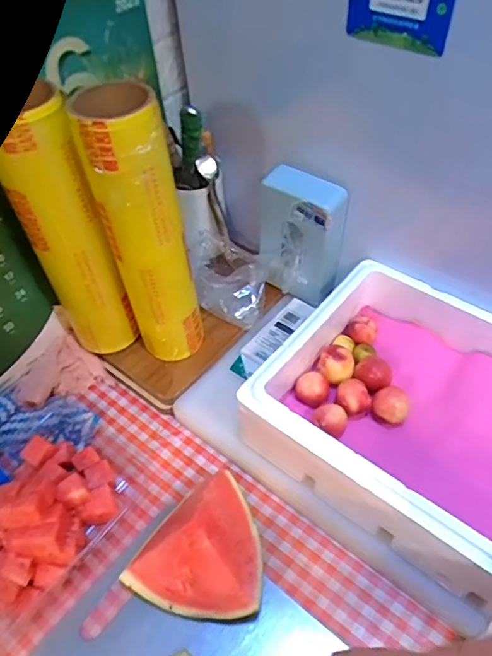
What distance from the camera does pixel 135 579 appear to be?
54.1cm

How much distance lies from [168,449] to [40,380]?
231mm

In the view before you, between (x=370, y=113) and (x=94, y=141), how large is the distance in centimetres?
33.9

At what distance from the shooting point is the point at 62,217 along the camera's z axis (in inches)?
23.65

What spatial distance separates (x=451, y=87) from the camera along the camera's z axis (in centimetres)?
52.0

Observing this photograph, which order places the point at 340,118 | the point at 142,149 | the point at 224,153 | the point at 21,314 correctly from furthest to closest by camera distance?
the point at 224,153 > the point at 21,314 > the point at 340,118 > the point at 142,149

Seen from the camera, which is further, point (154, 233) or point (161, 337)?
point (161, 337)

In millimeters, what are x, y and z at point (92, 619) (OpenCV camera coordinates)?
(-171, 324, 557)

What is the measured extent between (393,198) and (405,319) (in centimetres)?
17.0

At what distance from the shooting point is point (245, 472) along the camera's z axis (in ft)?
2.142

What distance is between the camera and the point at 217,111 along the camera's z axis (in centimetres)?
76.0

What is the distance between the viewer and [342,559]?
0.577 meters

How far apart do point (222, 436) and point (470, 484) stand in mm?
308

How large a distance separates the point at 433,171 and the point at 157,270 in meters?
0.370

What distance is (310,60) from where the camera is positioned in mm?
618

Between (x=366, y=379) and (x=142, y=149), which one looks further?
(x=366, y=379)

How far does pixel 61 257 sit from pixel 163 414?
10.16 inches

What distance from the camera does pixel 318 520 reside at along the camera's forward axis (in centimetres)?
60.0

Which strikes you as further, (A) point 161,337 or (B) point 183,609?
(A) point 161,337

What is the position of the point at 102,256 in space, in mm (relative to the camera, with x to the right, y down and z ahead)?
(-181, -90, 632)

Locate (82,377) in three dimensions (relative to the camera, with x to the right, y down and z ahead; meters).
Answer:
(-0.248, 0.075, 0.761)

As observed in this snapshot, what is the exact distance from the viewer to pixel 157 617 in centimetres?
54.8

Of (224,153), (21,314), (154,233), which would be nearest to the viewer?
(154,233)
